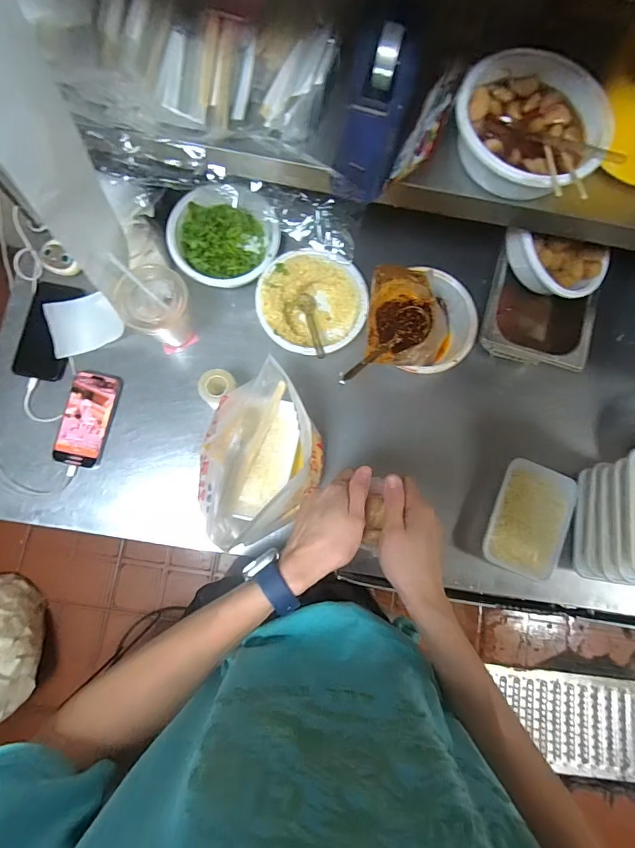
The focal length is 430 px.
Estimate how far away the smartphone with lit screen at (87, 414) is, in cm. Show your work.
Endpoints: (101, 373), (72, 466)
Actual size ≈ 14.9 cm
Size in pixels = √((101 - 72)² + (466 - 373)²) = 97 px
Distance from the camera = focal length · actual size / size in pixels = 430 · 14.9 / 97 = 66.1 cm
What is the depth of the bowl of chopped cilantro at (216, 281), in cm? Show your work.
Endpoints: (165, 236), (280, 236)
Actual size ≈ 18.7 cm
Size in pixels = 280 - 165 = 115 px
Distance from the camera = focal length · actual size / size in pixels = 430 · 18.7 / 115 = 69.9 cm
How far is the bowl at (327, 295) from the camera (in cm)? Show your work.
Endpoints: (254, 302), (368, 302)
Actual size ≈ 18.3 cm
Size in pixels = 368 - 254 = 114 px
Distance from the camera = focal length · actual size / size in pixels = 430 · 18.3 / 114 = 69.0 cm
